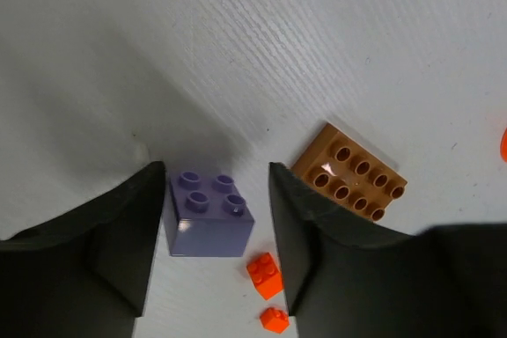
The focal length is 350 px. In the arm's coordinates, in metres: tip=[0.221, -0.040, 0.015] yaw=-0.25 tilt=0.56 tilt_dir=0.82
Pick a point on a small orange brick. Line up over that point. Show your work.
Small orange brick: at (265, 275)
Going straight down, the gripper lands at: (214, 168)
Error right in the picture ≈ 0.026 m
Error up in the picture ≈ -0.069 m
Picture right, in the arm's axes = (cos(yaw), sin(yaw)) = (cos(-0.25), sin(-0.25)) = (0.969, -0.247)
Picture up, in the arm's axes = (-sin(yaw), cos(yaw)) = (0.247, 0.969)
Move = error right · picture right + error up · picture up = 0.026 · (0.969, -0.247) + (-0.069) · (0.247, 0.969) = (0.008, -0.073) m
Target = tip + move = (0.221, -0.040) + (0.008, -0.073) = (0.229, -0.113) m
Length of the move = √(0.008² + (-0.073)²) = 0.073 m
Lined up to begin with (within 0.02 m)? 0.073 ≥ 0.02, so no
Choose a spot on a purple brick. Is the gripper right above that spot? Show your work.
Purple brick: at (209, 219)
Going straight down, the gripper lands at: (214, 168)
Error right in the picture ≈ -0.010 m
Error up in the picture ≈ -0.007 m
Picture right, in the arm's axes = (cos(yaw), sin(yaw)) = (cos(-0.25), sin(-0.25)) = (0.969, -0.247)
Picture up, in the arm's axes = (-sin(yaw), cos(yaw)) = (0.247, 0.969)
Move = error right · picture right + error up · picture up = -0.010 · (0.969, -0.247) + (-0.007) · (0.247, 0.969) = (-0.011, -0.004) m
Target = tip + move = (0.221, -0.040) + (-0.011, -0.004) = (0.210, -0.044) m
Length of the move = √((-0.011)² + (-0.004)²) = 0.012 m
Lined up (within 0.02 m)? 0.012 < 0.02, so yes
